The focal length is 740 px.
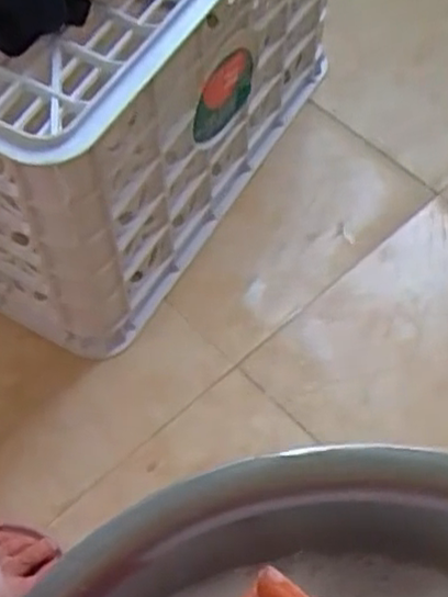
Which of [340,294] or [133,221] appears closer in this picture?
[133,221]

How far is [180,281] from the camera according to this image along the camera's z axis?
74.4cm

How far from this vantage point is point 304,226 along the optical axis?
80.9cm

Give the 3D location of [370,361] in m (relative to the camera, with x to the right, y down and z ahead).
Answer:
(0.139, 0.062, 0.709)

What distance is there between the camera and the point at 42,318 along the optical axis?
2.336 feet

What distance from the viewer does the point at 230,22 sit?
633mm

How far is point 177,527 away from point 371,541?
0.516 feet

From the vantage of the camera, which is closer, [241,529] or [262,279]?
[241,529]

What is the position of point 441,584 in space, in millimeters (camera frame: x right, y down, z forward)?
(166, 218, 549)

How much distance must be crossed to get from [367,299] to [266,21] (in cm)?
27.3

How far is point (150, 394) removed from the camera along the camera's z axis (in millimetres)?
658

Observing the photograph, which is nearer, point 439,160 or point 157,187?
point 157,187

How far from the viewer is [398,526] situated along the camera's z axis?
51.4 centimetres

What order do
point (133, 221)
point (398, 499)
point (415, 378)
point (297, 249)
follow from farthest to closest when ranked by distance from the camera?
point (297, 249)
point (415, 378)
point (133, 221)
point (398, 499)

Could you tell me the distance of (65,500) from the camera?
611 millimetres

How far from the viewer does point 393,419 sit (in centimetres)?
68.2

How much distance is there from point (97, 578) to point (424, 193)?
53.6 centimetres

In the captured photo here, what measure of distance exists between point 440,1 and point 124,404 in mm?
630

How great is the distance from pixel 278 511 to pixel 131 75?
0.32m

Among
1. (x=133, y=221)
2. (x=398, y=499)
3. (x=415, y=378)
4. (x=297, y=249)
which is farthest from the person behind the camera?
(x=297, y=249)

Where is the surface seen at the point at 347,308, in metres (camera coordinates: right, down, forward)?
(0.120, 0.012, 0.733)

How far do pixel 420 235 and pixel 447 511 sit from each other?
1.161 ft

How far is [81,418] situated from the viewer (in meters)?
0.62
